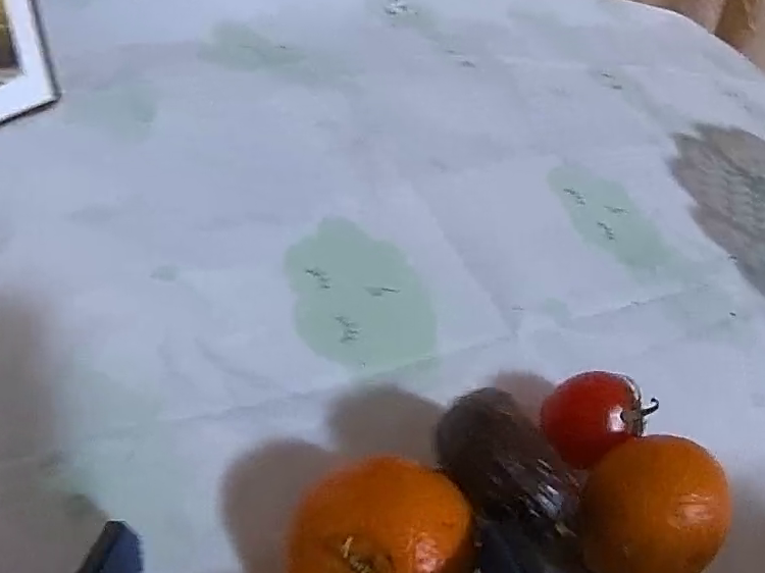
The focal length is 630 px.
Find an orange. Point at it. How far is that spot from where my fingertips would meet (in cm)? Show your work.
Where the fingertips would meet: pixel (308, 530), depth ≈ 13.1 cm
Orange: pixel (380, 538), depth ≈ 10.9 cm
Forward = object depth - fingertip depth = 10.9 - 13.1 = -2.2 cm
Right of the fingertips ≈ 1.3 cm
Down from the fingertips ≈ -0.4 cm
Straight-line distance = sqrt(forward^2 + right^2 + down^2) = sqrt((-2.2)^2 + 1.3^2 + (-0.4)^2) = 2.6 cm
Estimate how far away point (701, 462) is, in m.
0.123
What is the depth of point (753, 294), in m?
0.215
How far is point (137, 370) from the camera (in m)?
0.169
